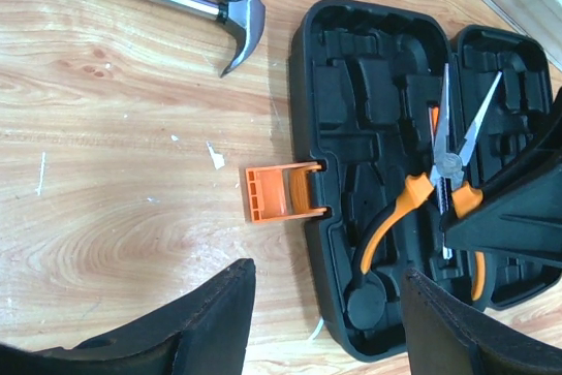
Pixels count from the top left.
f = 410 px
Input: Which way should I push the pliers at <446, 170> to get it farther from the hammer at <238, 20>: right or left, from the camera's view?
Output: right
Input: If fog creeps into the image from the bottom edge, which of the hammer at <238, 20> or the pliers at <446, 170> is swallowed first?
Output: the pliers
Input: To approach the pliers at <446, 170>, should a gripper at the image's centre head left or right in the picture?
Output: right
